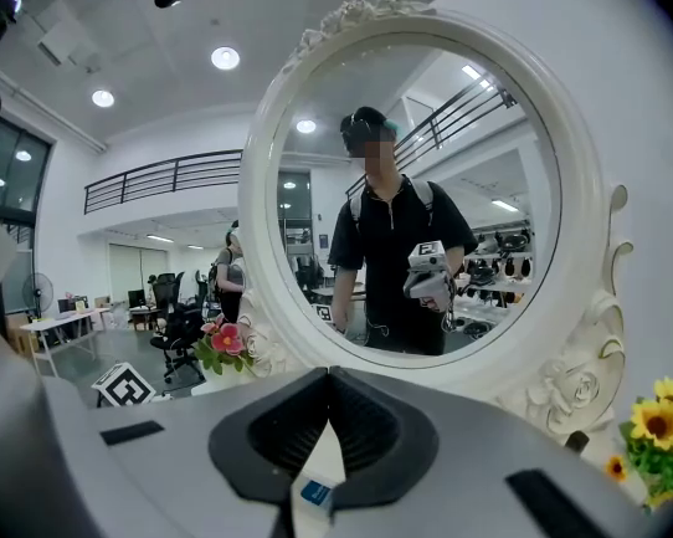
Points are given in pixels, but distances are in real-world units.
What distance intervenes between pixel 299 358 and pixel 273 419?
0.239 metres

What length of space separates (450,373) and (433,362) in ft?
0.109

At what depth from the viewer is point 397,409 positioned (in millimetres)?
59

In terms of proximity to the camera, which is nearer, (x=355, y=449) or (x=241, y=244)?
(x=355, y=449)

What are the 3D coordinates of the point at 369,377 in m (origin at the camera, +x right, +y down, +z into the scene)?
(0.018, 0.057, 0.090)

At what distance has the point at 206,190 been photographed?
3038 mm

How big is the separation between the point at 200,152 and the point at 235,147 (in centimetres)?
75.2

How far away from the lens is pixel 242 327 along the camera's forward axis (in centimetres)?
34.0

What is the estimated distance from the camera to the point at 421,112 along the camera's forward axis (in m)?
3.239

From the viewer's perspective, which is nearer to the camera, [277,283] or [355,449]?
[355,449]

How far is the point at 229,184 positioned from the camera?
3.165 m

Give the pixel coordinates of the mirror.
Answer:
(262, 210)

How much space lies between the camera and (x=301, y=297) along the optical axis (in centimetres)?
33.2

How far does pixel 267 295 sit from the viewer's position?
0.306m

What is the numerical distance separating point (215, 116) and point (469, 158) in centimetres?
499.7

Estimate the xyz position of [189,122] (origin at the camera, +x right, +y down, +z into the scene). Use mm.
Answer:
(-3208, -3299, 2888)

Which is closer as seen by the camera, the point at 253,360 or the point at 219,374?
the point at 219,374

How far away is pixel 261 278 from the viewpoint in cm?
31.1
